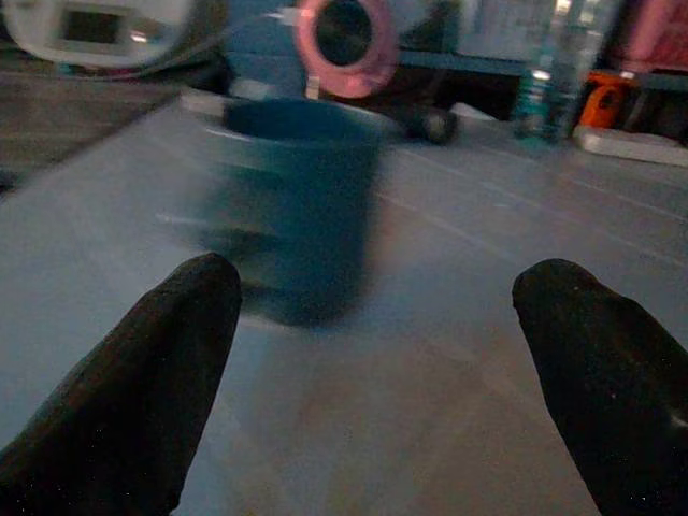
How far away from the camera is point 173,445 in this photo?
0.068 meters

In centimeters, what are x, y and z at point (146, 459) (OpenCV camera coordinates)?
(-2.8, 2.9, 6.2)

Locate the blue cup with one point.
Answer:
(295, 204)

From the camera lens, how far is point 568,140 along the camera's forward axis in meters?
0.612

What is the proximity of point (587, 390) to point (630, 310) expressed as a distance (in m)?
0.016

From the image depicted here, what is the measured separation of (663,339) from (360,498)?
99 millimetres

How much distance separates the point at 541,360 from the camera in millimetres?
91

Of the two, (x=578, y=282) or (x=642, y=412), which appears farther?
(x=578, y=282)

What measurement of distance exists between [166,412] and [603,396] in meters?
0.068

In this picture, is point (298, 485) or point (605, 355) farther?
point (298, 485)

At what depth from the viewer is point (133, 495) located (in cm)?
6.0

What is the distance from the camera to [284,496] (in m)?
0.132

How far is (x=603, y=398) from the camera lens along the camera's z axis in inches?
2.69

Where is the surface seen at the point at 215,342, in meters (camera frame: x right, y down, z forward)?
(-0.025, 0.017, 0.084)

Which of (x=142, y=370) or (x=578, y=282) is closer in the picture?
(x=142, y=370)

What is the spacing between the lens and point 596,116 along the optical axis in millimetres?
616

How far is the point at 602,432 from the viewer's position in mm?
69

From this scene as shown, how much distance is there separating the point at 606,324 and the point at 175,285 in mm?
76
